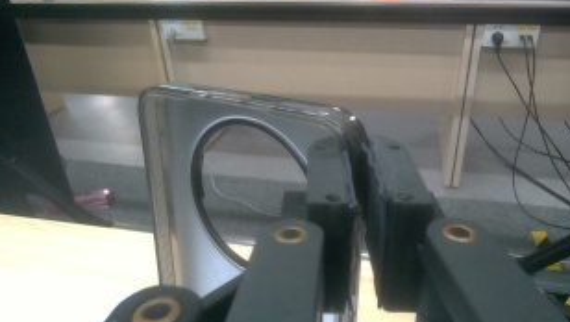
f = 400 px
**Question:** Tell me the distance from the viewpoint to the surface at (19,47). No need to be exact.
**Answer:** Close to 122 cm.

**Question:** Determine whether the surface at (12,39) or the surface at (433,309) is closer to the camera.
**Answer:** The surface at (433,309) is nearer the lens.

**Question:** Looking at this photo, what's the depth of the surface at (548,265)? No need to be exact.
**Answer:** 112 cm, roughly.

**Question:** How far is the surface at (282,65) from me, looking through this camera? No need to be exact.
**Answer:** About 156 cm from the camera.

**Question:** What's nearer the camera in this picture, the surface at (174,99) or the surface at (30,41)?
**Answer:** The closer one is the surface at (174,99).

